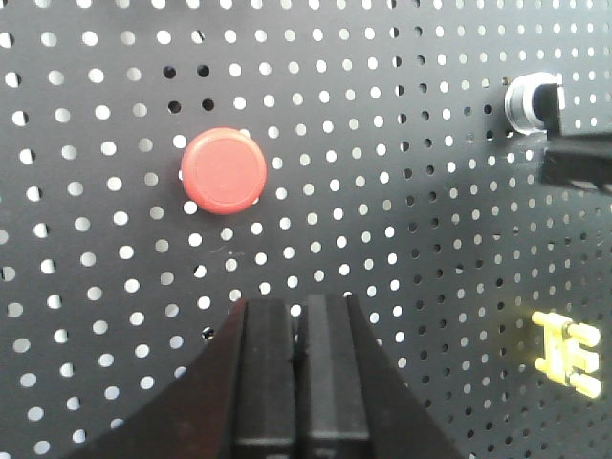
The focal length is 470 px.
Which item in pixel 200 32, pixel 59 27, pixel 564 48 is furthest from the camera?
pixel 564 48

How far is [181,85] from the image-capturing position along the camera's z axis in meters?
0.222

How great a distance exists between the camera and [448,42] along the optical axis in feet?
0.913

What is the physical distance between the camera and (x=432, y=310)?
29.6 cm

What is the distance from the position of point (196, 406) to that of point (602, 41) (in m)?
0.379

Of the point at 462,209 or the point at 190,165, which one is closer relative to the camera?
the point at 190,165

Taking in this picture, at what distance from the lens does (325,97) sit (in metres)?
0.251

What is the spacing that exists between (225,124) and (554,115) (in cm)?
19.5

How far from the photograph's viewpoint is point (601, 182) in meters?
0.213

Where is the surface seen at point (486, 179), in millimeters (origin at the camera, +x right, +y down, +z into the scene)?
(118, -18, 291)

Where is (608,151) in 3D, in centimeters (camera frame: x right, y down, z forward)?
(13.9, -2.5, 21.0)

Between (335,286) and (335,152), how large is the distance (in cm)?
7.4

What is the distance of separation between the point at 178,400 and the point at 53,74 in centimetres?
17.9

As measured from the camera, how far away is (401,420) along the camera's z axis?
0.233ft

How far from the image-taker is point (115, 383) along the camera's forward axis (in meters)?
0.223

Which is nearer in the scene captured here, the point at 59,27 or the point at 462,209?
the point at 59,27

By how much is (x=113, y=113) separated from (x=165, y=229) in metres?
0.058

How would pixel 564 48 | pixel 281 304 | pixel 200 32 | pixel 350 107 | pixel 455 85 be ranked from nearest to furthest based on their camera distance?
pixel 281 304 < pixel 200 32 < pixel 350 107 < pixel 455 85 < pixel 564 48

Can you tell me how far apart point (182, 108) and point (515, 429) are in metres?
0.301

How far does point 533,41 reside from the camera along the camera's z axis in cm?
30.5

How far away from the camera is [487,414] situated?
314 mm

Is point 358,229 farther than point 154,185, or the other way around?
point 358,229

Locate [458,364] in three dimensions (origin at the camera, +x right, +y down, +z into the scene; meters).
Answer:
(0.106, 0.100, 0.306)
